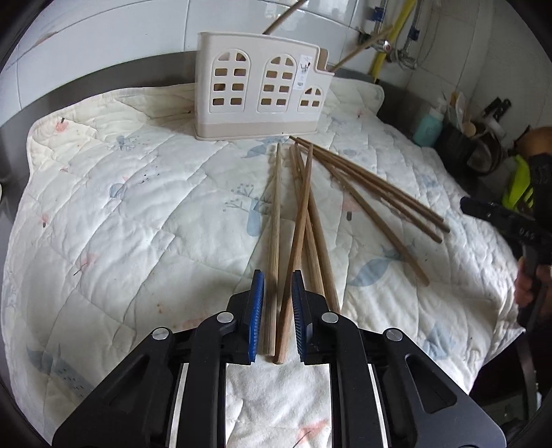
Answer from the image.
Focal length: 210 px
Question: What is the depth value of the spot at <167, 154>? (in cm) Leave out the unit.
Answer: 21.7

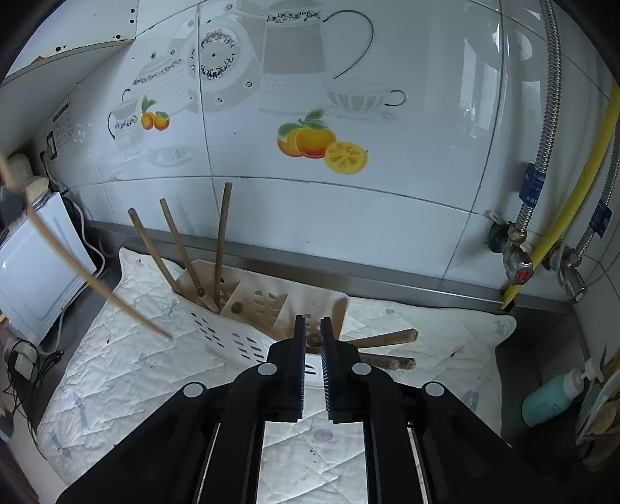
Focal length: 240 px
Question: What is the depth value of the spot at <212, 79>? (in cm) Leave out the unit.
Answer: 19.7

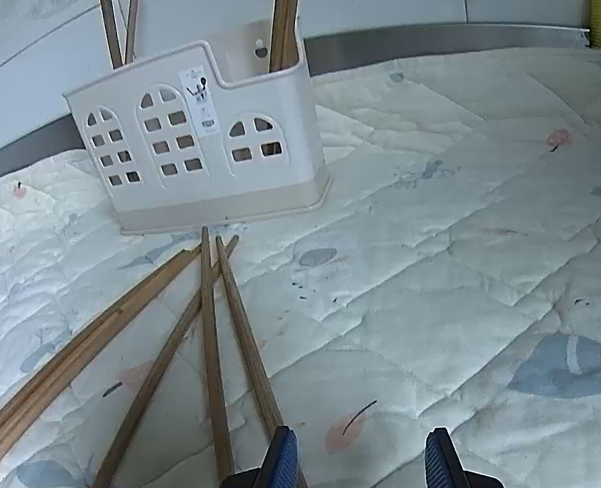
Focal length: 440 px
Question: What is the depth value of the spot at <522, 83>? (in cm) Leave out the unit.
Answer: 32.9

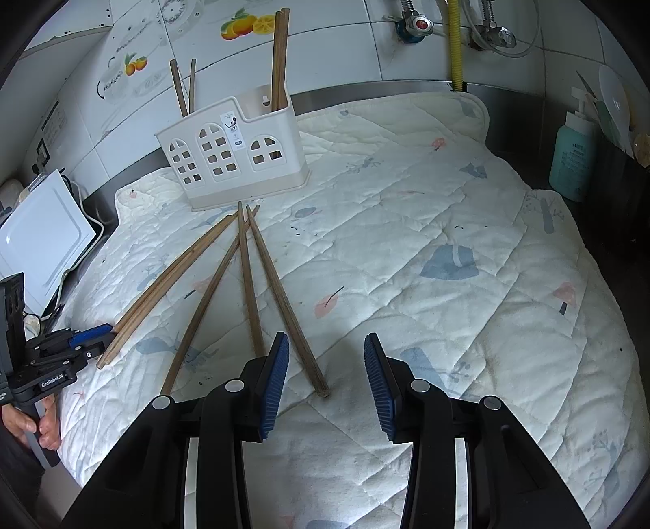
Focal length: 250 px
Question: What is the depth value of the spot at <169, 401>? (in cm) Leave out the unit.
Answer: 6.3

